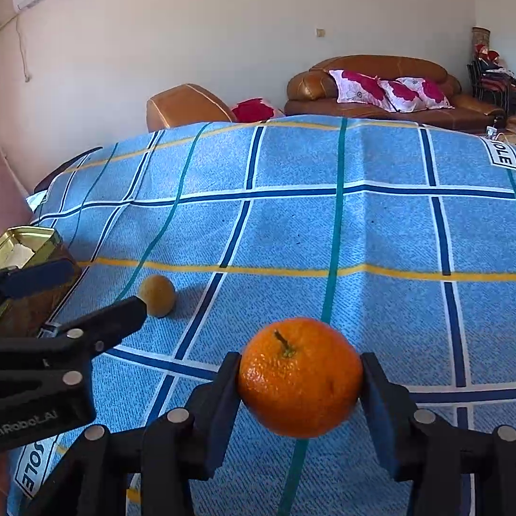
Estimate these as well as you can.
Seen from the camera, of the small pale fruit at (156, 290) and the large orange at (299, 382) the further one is the small pale fruit.
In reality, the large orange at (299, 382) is 4.2 centimetres wide.
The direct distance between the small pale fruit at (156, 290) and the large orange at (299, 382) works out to 12.7 centimetres.
